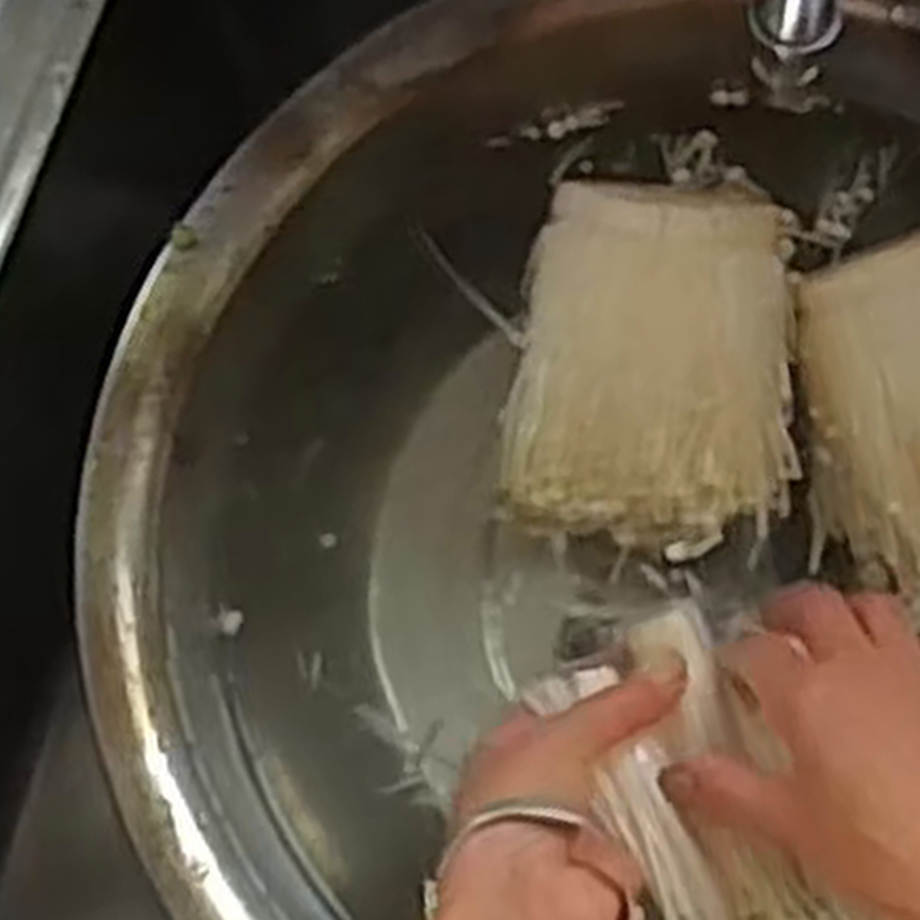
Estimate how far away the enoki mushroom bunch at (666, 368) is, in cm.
57.8
